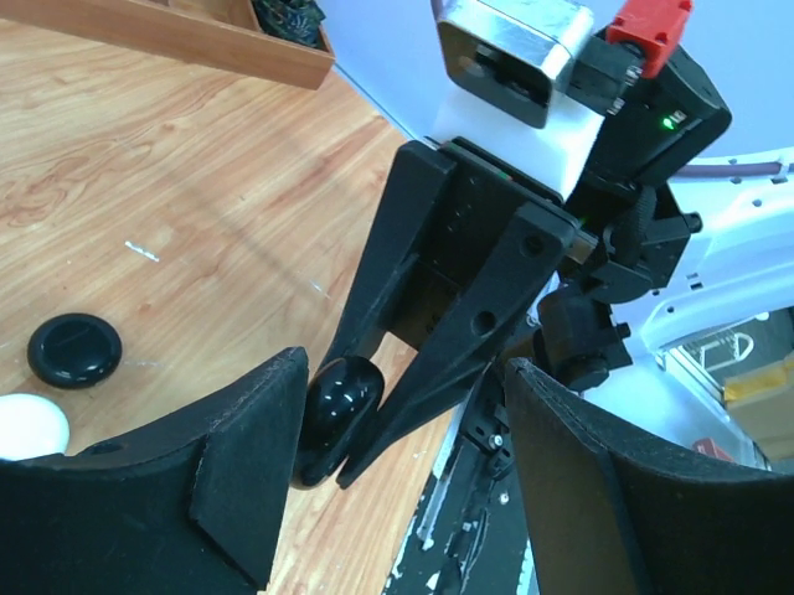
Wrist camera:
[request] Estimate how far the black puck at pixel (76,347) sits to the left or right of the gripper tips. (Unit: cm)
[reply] Approximately 20.0 cm to the left.
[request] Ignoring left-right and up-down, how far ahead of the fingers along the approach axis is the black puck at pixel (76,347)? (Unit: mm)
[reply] The black puck at pixel (76,347): 79 mm.
